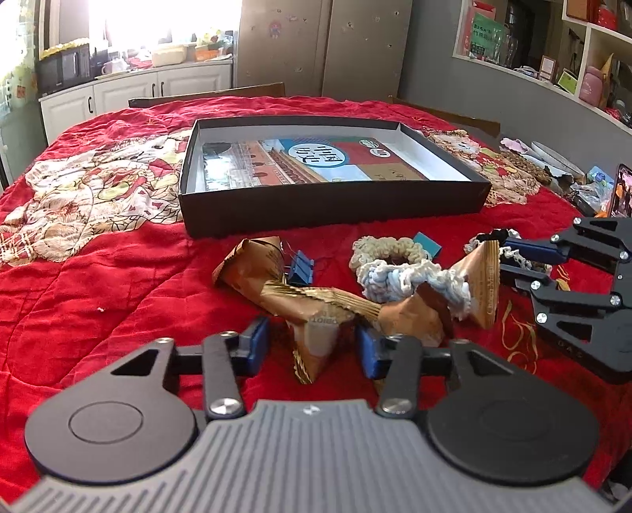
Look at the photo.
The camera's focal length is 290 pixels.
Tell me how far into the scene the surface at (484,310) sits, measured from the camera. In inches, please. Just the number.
6.8
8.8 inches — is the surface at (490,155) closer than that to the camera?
no
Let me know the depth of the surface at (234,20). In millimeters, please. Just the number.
1157
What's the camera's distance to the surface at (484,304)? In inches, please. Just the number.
6.8
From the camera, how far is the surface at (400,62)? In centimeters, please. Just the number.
137.3
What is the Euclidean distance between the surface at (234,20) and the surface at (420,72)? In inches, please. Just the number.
41.4
